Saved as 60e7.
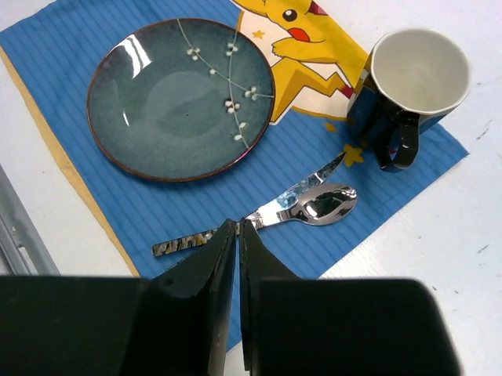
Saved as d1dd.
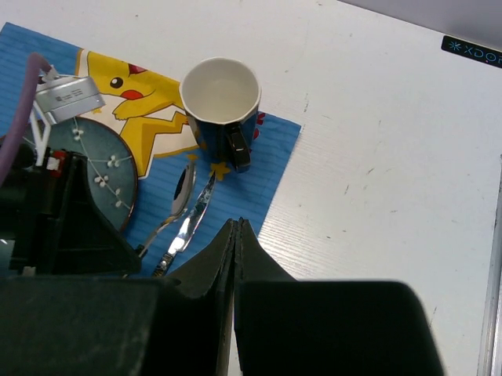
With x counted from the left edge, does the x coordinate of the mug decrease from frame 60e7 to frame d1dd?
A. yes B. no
A
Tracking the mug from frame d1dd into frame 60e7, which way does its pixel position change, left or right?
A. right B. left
A
